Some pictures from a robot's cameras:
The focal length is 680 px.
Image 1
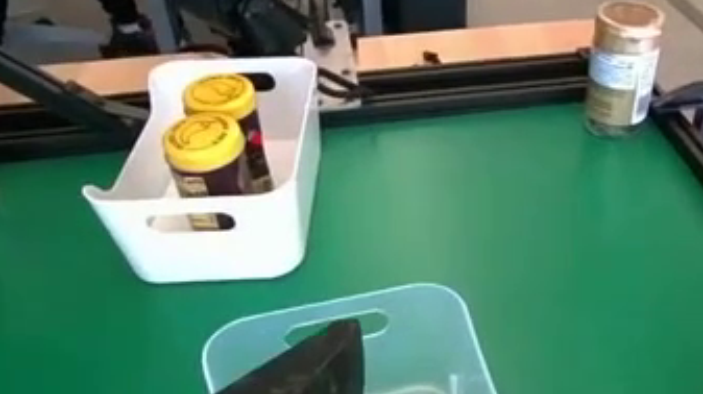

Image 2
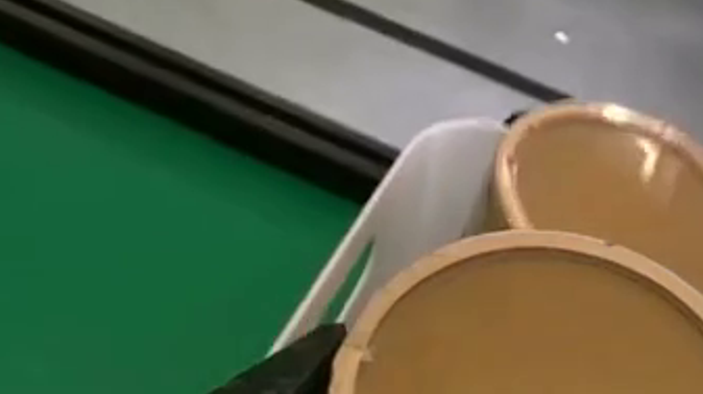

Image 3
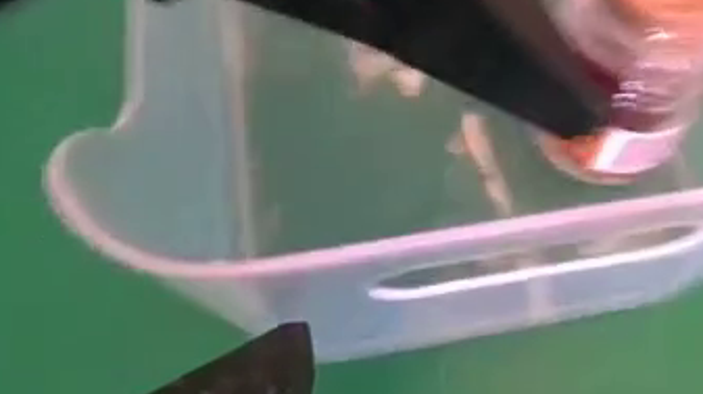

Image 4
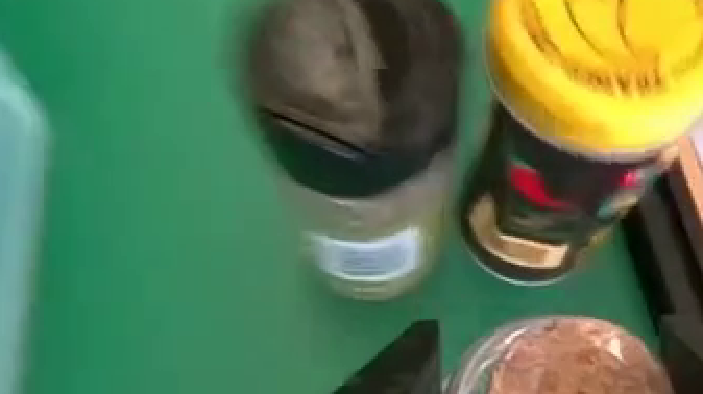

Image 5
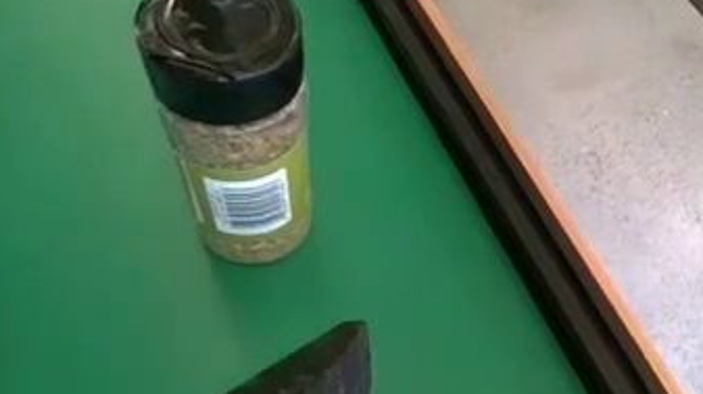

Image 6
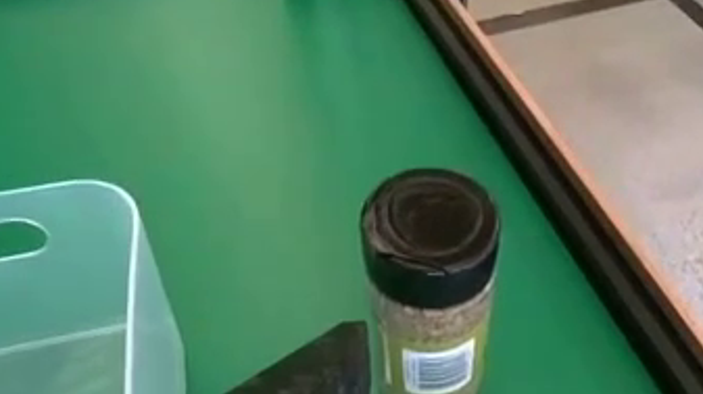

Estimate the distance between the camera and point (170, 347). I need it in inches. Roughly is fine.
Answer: Estimated at 11 in.
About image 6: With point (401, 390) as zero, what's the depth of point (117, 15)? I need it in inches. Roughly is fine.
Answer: 9 in more distance.
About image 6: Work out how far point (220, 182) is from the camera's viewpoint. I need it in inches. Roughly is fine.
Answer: About 15 in from the camera.
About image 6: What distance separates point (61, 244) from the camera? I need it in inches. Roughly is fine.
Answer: That's 11 in.
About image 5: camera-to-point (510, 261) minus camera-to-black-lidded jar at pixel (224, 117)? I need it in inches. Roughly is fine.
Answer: Point (510, 261) is 3 in farther back.
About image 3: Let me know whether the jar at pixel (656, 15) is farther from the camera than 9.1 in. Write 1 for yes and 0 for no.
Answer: 0
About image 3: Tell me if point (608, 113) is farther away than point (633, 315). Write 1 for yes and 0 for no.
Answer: 0
